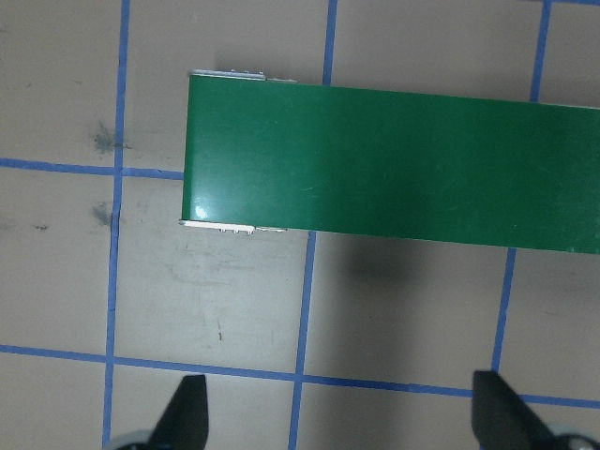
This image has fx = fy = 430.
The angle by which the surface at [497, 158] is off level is 1°.
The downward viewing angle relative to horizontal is 84°.
